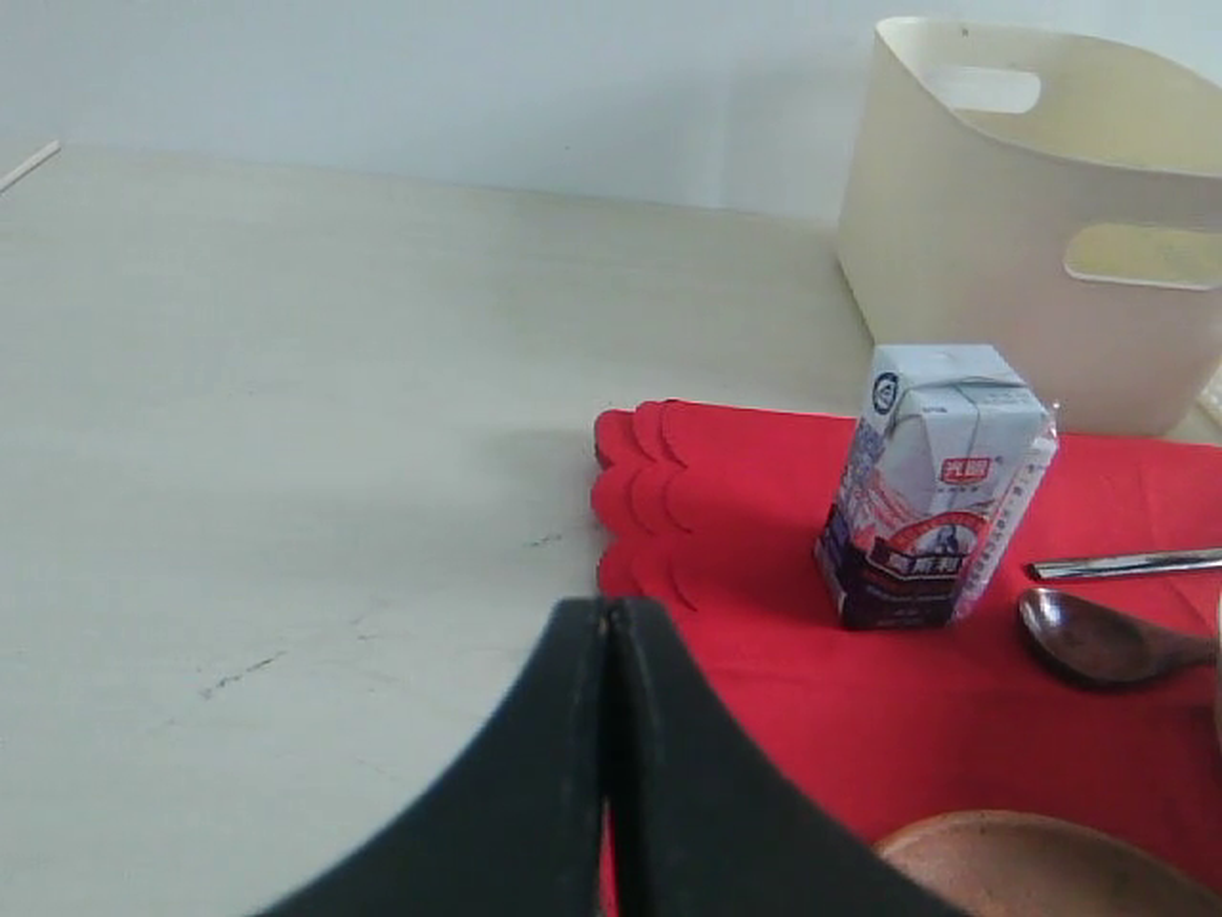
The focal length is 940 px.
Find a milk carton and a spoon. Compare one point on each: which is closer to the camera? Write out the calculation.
Milk carton: pixel (951, 447), depth ≈ 29.5 cm
Spoon: pixel (1104, 648), depth ≈ 34.8 cm
Depths: 29.5 < 34.8
Closer to the camera: milk carton
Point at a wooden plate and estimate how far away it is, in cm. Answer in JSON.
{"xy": [1012, 864], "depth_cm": 27.6}
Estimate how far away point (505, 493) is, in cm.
41.0
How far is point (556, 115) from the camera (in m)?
0.647
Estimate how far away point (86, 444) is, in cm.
41.4
